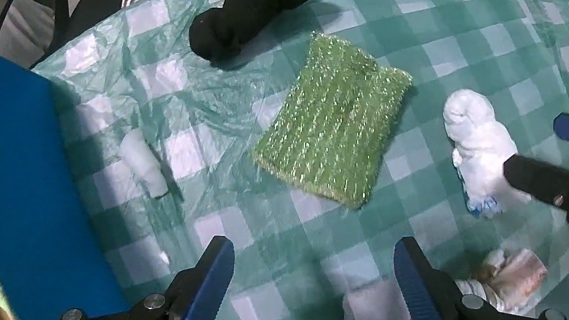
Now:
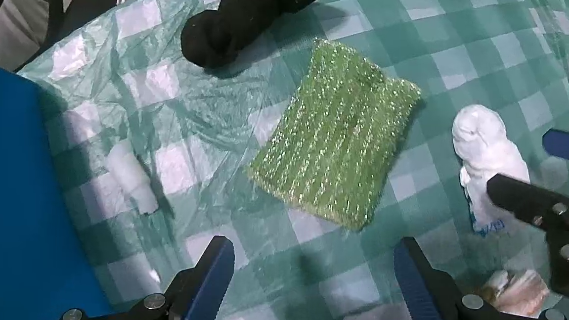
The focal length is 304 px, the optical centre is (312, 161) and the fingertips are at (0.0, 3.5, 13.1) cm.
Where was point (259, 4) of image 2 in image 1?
[261, 2]
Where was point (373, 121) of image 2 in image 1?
[368, 106]
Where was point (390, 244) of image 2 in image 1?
[388, 224]
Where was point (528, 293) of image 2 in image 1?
[525, 271]
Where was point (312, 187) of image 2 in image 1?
[312, 168]
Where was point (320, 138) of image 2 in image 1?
[318, 122]
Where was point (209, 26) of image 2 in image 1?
[215, 23]
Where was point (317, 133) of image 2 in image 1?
[316, 118]
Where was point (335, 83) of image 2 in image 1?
[331, 72]
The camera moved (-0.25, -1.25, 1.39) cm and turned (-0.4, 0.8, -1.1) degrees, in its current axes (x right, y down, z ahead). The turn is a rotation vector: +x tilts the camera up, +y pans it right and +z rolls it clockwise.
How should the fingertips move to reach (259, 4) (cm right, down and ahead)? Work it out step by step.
Match in image 1: (261, 2)
Lens distortion: too large to triangulate
Depth by eye ~ 15.7 cm
Right of the camera ~ -3.1 cm
Down from the camera ~ -9.1 cm
Offset = (right, down, depth) - fingertips = (-3.1, -9.1, 15.7) - (0.0, 3.5, 13.1) = (-3.1, -12.6, 2.6) cm
Would closing now pinch that exact spot? no
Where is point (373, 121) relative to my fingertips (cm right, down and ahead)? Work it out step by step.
Match in image 1: (368, 106)
Lens distortion: small
Corrected for the turn = (368, 106) rotated by (0.4, -0.8, 1.1) degrees = (365, 105)
Disparity in y = 105 - 121 = -16 px
Pixels from centre = 105 - 161 = -56 px
Depth = (focal length * move down - pixels from centre * move ahead) / disparity = (304 * (-1.25) - (-56) * 1.39) / (-16) = (-380 - (-77.84)) / (-16) = -302.16 / (-16) = 18.9 cm
Right of the camera ~ 3.9 cm
Down from the camera ~ -2.6 cm
Offset = (right, down, depth) - fingertips = (3.9, -2.6, 18.9) - (0.0, 3.5, 13.1) = (3.9, -6.1, 5.8) cm
Would closing now pinch that exact spot? no
